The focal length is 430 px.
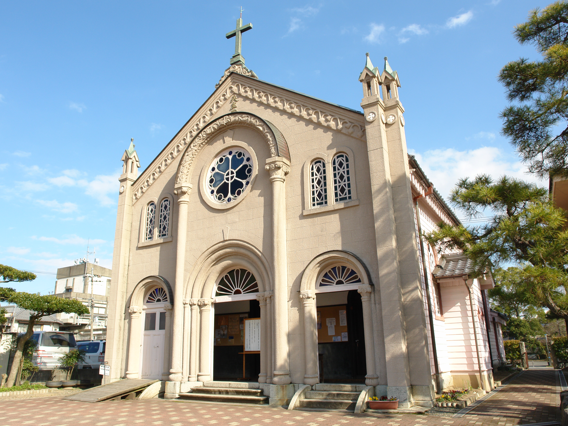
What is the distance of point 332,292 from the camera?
15.0m

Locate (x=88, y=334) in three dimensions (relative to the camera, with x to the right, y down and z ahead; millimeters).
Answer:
(-18138, 11220, 39460)

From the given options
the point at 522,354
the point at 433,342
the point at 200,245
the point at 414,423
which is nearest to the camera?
the point at 414,423

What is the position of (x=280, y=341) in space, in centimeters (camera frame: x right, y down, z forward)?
(-10, 384, 1282)

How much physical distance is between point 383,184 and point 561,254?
5.11 meters

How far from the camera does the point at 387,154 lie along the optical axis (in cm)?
1304

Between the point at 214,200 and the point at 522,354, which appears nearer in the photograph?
the point at 214,200

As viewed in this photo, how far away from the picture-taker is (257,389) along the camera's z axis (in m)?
12.9

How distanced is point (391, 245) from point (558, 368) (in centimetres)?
2553

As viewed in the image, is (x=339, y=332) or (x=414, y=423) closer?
(x=414, y=423)

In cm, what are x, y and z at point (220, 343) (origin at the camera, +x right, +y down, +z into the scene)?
(-275, 565, 1852)

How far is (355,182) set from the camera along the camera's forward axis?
13.3 metres

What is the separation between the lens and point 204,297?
15.2 m

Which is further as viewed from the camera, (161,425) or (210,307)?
(210,307)

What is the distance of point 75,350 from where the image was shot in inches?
746

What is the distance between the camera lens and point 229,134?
16.6m

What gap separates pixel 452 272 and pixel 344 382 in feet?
17.1

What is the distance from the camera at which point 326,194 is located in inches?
543

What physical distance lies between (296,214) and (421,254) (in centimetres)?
418

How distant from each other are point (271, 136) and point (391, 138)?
13.4 ft

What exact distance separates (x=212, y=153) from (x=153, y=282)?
557 cm

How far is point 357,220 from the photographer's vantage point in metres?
12.9

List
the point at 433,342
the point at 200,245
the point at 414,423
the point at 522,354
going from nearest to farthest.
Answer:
the point at 414,423
the point at 433,342
the point at 200,245
the point at 522,354
